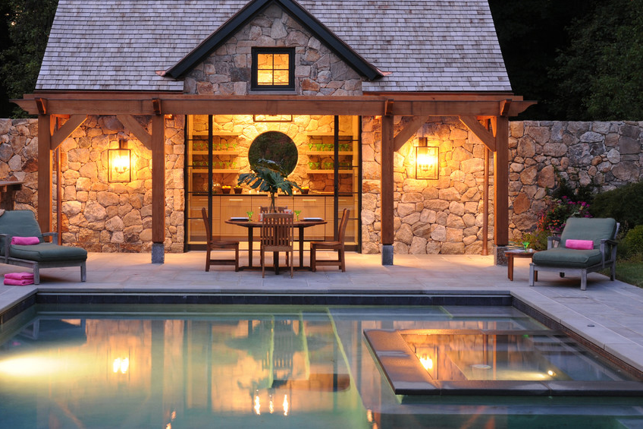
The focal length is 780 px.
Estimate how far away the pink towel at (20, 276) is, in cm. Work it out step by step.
Endpoints: (4, 276), (33, 275)
Real size ≈ 38.9 cm
Apparent size = √((33 - 4)² + (276 - 275)²) = 29 px
Depth = focal length · real size / apparent size = 780 · 38.9 / 29 = 1046.3 cm
